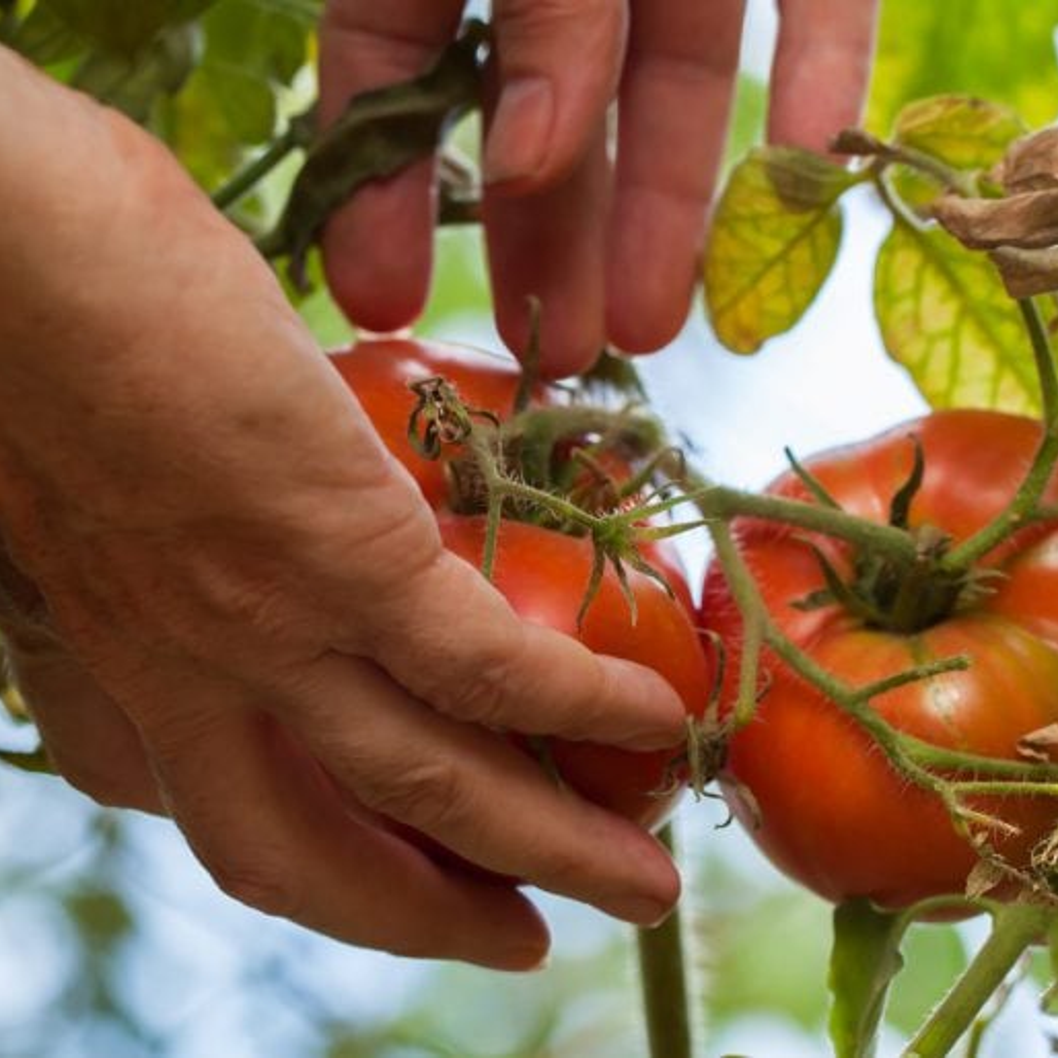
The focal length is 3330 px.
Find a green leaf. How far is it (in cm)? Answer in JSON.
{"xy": [995, 342], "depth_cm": 69.5}
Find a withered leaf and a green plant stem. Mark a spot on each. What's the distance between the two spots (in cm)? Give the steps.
Withered leaf: pixel (1042, 213), depth ≈ 56.2 cm
Green plant stem: pixel (1040, 462), depth ≈ 60.4 cm
Offset in the image plane ≈ 4.2 cm
Depth offset = 60.4 - 56.2 = 4.2 cm
Straight-line distance = √(offset in the image plane² + depth offset²) = √(4.2² + 4.2²) = 5.9 cm
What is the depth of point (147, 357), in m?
0.486
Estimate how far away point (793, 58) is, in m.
0.704
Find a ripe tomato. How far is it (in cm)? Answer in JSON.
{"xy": [970, 709], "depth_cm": 59.0}
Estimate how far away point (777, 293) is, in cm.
70.4
